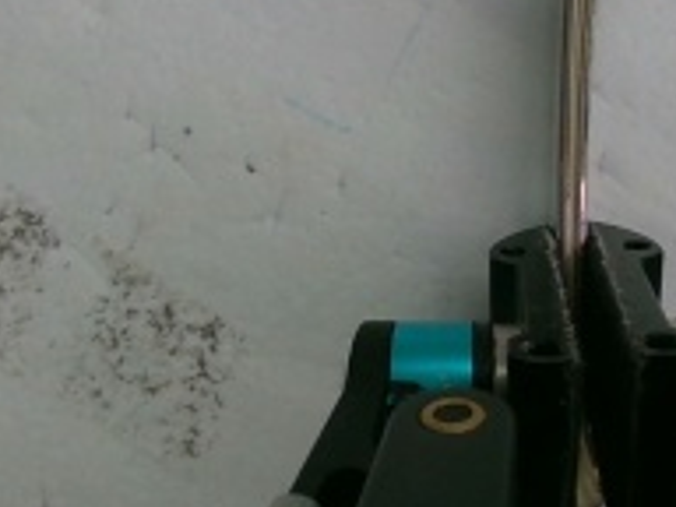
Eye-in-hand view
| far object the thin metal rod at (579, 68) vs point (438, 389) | thin metal rod at (579, 68) |
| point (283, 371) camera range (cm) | 11.4 |
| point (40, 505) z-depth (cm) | 11.9 |
